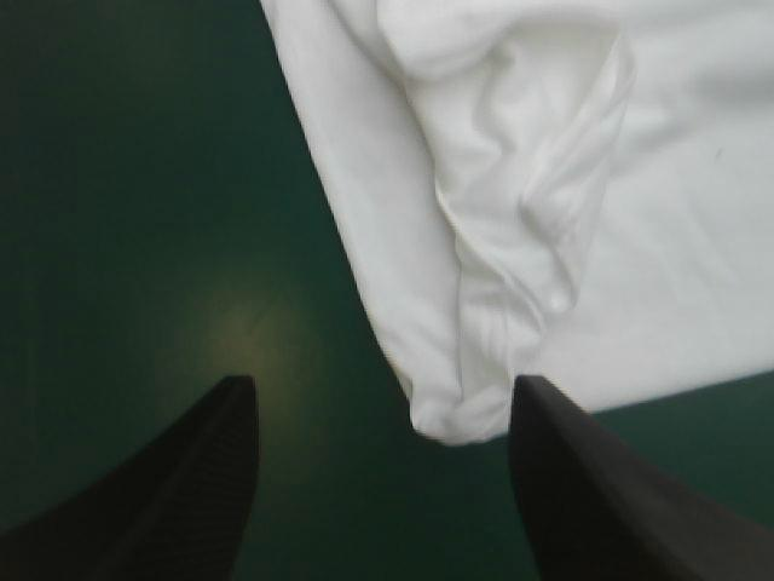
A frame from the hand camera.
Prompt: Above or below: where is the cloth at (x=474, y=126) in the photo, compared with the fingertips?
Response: above

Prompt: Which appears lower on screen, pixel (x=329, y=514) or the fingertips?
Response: pixel (x=329, y=514)

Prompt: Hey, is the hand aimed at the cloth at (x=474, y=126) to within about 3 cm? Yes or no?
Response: no

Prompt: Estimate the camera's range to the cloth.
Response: 23.4 cm

